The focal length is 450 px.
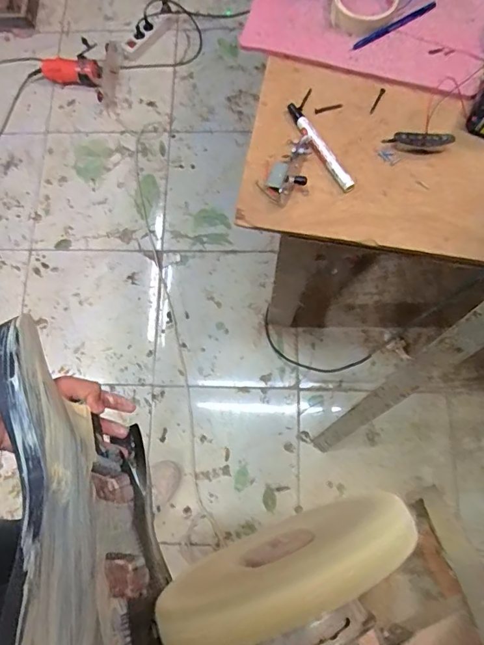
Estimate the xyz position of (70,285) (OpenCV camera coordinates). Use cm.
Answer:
(-50.4, -10.8, 132.6)

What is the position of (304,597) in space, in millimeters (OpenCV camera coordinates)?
(47, 208, 341)

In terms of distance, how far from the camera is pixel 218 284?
4.230ft

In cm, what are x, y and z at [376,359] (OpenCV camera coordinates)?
(35.7, 9.9, 119.8)

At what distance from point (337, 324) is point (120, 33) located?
1169 millimetres

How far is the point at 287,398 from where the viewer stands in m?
1.204

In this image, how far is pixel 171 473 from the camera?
3.761 ft

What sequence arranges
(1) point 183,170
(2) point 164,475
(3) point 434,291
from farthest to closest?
(1) point 183,170 → (3) point 434,291 → (2) point 164,475

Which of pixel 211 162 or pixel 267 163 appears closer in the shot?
pixel 267 163

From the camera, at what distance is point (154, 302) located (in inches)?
51.47

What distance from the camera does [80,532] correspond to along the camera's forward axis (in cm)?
38.7

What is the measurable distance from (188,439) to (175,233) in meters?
0.602

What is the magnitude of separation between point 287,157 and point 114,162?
38.05 inches

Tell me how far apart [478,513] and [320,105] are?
40.85 inches

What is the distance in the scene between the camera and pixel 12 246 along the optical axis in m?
1.356

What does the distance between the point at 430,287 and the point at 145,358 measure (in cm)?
81.8

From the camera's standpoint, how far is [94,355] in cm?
131.2

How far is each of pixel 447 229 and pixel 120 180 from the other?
3.549 feet

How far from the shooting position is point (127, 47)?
1.455m

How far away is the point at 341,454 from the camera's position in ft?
3.858

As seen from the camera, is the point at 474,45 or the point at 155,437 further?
the point at 155,437

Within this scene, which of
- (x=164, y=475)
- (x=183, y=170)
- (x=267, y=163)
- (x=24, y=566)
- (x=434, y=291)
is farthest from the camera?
(x=183, y=170)

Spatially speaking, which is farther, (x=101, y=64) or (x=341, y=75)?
(x=101, y=64)
